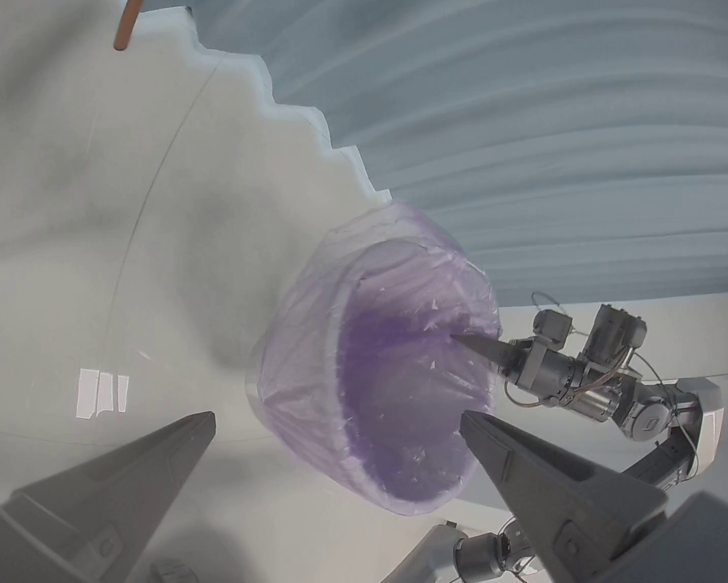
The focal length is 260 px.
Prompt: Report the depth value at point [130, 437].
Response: About 27.1 cm.

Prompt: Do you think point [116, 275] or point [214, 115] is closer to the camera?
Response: Point [116, 275] sits closer.

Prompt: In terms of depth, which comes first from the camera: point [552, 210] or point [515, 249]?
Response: Point [552, 210].

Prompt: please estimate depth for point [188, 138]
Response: Estimated at 35.2 cm.

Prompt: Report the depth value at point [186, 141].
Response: Roughly 35.1 cm from the viewpoint.

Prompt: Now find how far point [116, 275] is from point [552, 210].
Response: I'd say 118.2 cm.

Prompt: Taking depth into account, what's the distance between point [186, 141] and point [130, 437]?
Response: About 49.7 cm.

